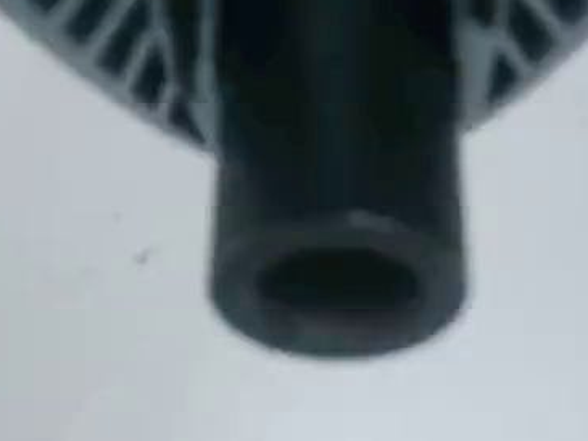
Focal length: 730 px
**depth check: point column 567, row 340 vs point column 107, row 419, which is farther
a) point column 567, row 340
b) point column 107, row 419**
a

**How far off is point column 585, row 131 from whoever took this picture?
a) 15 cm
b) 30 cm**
b

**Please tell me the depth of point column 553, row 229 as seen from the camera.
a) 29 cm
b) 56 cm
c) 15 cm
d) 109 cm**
a

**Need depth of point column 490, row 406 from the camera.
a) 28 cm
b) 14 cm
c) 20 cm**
a

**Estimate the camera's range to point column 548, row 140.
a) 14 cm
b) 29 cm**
b

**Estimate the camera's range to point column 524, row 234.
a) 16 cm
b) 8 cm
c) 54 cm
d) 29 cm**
d

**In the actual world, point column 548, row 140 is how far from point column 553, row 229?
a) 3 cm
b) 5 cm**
a

